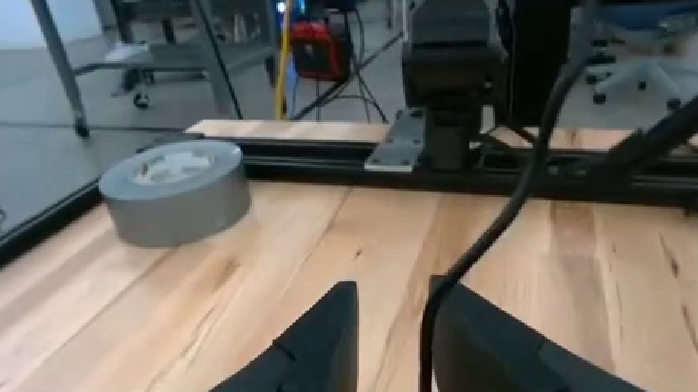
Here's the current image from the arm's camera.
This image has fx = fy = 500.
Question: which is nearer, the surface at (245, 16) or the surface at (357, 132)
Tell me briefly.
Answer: Looks like the surface at (357, 132).

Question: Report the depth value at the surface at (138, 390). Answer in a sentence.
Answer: I'd say 0.300m.

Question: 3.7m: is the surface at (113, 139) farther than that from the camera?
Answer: no

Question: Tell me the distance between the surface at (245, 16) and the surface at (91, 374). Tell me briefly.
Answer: Straight line: 3.019m.

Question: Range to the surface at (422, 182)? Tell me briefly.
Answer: Depth: 0.486m.

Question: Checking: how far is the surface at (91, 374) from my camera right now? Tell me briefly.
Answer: About 0.315m.

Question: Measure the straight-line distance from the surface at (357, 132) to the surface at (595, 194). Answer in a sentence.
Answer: I get 0.297m.

